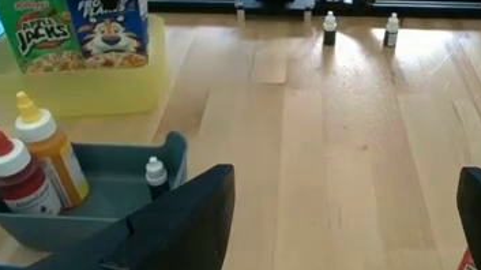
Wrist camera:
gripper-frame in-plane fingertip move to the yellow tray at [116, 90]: Left: 22.2cm / down: 9.5cm.
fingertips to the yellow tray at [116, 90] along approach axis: 37.3cm.
